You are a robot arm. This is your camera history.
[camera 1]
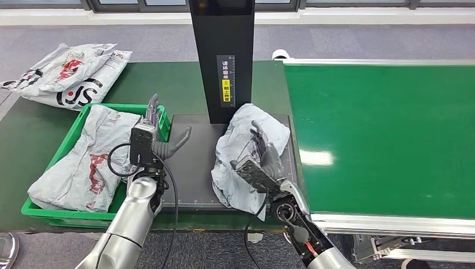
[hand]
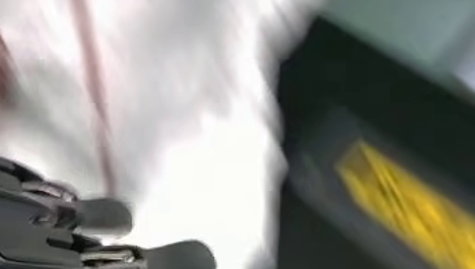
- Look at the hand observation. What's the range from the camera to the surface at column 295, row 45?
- 36.0 centimetres.
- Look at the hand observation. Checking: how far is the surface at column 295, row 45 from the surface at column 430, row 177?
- Approximately 11.2 centimetres.
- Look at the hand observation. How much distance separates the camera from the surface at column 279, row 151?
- I'd say 32.9 centimetres.
